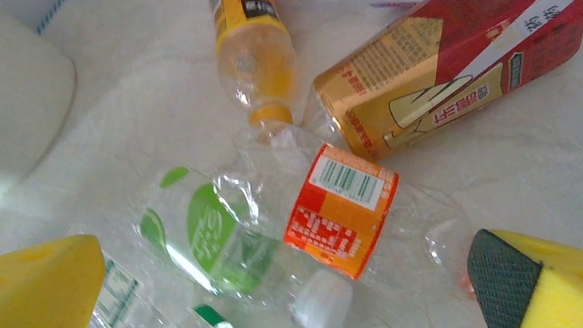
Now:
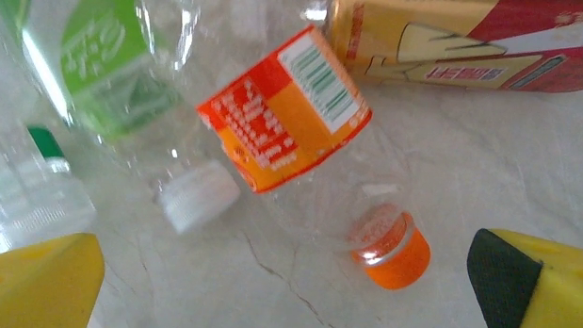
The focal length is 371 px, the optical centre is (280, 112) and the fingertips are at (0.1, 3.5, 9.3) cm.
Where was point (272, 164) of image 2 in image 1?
[349, 253]
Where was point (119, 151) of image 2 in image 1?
[253, 296]
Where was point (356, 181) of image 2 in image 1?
[416, 234]
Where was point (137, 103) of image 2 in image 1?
[248, 257]
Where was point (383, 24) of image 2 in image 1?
[373, 112]
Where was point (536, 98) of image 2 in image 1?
[549, 78]
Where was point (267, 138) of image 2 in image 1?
[334, 237]
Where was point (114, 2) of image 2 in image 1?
[206, 199]
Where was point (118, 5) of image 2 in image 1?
[209, 200]
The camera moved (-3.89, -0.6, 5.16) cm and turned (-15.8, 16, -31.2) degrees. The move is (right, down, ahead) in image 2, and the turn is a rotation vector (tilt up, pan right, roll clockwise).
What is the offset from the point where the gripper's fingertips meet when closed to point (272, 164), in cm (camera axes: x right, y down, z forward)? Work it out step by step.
Match in image 1: (349, 253)
Lens distortion: small
Corrected for the turn = (349, 253) rotated by (15.8, -16, 31.2) degrees = (196, 137)
Disparity in x = 196 − 272 = -76 px
Pixels from centre = 196 − 280 = -84 px
Depth = (focal length × move right − pixels from centre × move ahead) ÷ disparity = (371 × (-3.89) − (-84) × 5.16) ÷ (-76) = (-1443.19 − (-433.44)) ÷ (-76) = -1009.75 ÷ (-76) = 13.3 cm
Right of the camera = (x − centre x) × depth ÷ focal length = (272 − 280) × 13.3 ÷ 371 = -0.3 cm
Down from the camera = (y − centre y) × depth ÷ focal length = (164 − 112) × 13.3 ÷ 371 = 1.9 cm
Offset = (right, down, depth) − fingertips = (-0.3, 1.9, 13.3) − (0.1, 3.5, 9.3) = (-0.4, -1.6, 4.0) cm
Between the fingers? no
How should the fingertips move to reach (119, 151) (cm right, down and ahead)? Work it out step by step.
Match in image 1: (253, 296)
Lens distortion: small
Corrected for the turn = (253, 296) rotated by (15.8, -16, 31.2) degrees = (88, 129)
Disparity in x = 88 − 119 = -31 px
Pixels from centre = 88 − 280 = -192 px
Depth = (focal length × move right − pixels from centre × move ahead) ÷ disparity = (371 × (-3.89) − (-192) × 5.16) ÷ (-31) = (-1443.19 − (-990.72)) ÷ (-31) = -452.47 ÷ (-31) = 14.6 cm
Right of the camera = (x − centre x) × depth ÷ focal length = (119 − 280) × 14.6 ÷ 371 = -6.3 cm
Down from the camera = (y − centre y) × depth ÷ focal length = (151 − 112) × 14.6 ÷ 371 = 1.5 cm
Offset = (right, down, depth) − fingertips = (-6.3, 1.5, 14.6) − (0.1, 3.5, 9.3) = (-6.4, -2.0, 5.3) cm
Between the fingers? no
